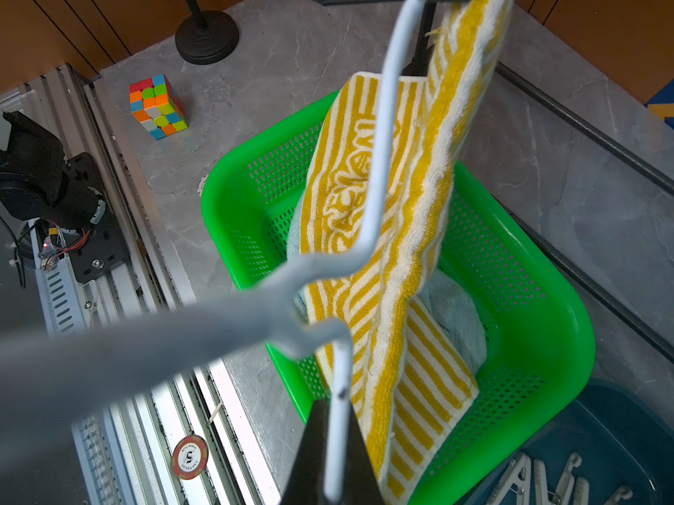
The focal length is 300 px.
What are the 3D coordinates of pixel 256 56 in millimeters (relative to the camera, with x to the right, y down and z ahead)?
(-144, -327, 524)

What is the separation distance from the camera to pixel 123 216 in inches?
17.31

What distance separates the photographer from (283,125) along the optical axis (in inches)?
13.78

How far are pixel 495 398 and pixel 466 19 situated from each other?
29.4 centimetres

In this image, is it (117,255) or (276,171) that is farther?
(117,255)

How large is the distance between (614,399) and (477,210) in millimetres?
212

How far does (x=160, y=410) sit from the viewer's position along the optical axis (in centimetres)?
35.6

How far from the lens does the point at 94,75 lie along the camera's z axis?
0.570 m

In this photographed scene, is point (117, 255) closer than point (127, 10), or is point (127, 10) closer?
point (117, 255)

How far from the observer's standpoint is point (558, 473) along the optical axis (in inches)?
12.45

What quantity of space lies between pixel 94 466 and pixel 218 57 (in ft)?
1.910

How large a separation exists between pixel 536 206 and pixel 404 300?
363mm

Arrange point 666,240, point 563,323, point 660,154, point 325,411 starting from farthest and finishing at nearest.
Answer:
point 660,154 > point 666,240 > point 563,323 > point 325,411

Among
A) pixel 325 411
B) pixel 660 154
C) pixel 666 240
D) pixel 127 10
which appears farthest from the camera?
pixel 127 10

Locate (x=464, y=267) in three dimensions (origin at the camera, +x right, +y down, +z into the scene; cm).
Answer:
(15.7, 1.7, 36.9)

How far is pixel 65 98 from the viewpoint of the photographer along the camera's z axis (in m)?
0.512

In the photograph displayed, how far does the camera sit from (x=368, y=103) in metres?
0.280

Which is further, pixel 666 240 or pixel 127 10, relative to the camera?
pixel 127 10

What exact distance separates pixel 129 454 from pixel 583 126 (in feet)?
2.365

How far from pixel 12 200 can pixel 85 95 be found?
31.7cm

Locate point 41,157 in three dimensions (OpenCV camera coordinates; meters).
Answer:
(-0.336, -0.101, 0.331)

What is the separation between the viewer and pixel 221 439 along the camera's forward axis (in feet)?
1.152

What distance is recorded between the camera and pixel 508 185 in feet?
1.396
